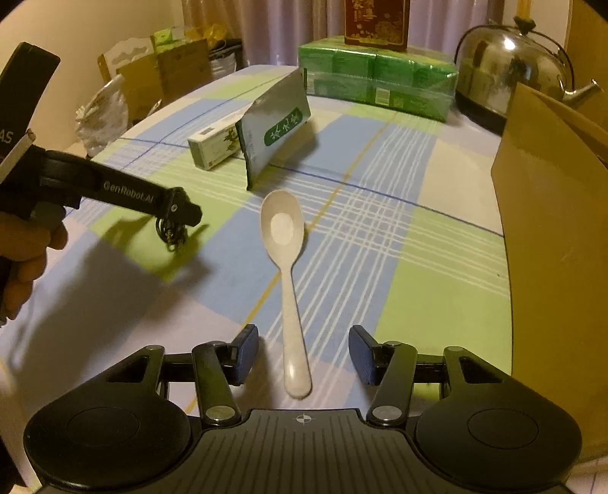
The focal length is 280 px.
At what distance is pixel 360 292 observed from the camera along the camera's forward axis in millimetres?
190

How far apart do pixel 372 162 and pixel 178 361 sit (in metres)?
0.282

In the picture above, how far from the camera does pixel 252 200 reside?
25.8cm

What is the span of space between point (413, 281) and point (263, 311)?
0.353 feet

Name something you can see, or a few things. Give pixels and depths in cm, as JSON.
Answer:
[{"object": "checked tablecloth", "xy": [418, 266], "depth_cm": 20.4}, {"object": "white spoon", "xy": [285, 262], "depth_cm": 20.5}]

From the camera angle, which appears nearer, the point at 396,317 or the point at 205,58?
the point at 396,317

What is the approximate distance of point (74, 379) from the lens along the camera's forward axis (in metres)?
0.143

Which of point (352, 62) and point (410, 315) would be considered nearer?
point (410, 315)

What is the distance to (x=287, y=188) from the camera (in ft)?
0.880

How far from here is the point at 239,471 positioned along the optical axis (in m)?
0.038

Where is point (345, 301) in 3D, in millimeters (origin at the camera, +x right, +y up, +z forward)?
(28, -25, 186)

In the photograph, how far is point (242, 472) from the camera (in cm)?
3.8

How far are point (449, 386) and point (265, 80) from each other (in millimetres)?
642

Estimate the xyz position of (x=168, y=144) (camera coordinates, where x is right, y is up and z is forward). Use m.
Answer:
(-0.191, 0.169, 0.349)

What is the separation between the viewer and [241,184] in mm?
275

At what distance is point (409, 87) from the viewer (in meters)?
0.358

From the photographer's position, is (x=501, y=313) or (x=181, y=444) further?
(x=501, y=313)

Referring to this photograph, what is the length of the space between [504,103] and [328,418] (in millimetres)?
545
